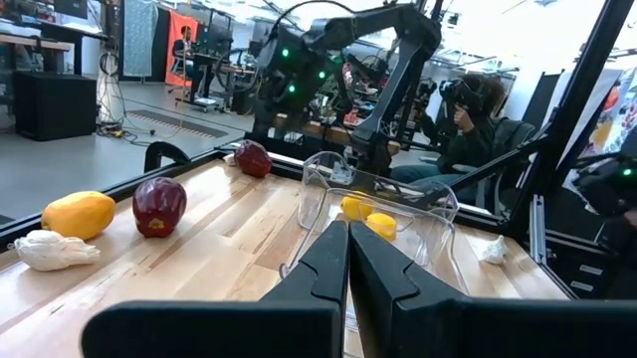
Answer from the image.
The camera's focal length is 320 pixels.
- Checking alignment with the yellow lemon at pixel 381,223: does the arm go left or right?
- The yellow lemon at pixel 381,223? right.
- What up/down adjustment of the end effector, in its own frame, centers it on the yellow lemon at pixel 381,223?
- Move 19.5 centimetres down.
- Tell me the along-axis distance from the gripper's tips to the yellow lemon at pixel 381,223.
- The yellow lemon at pixel 381,223: 39.0 centimetres.
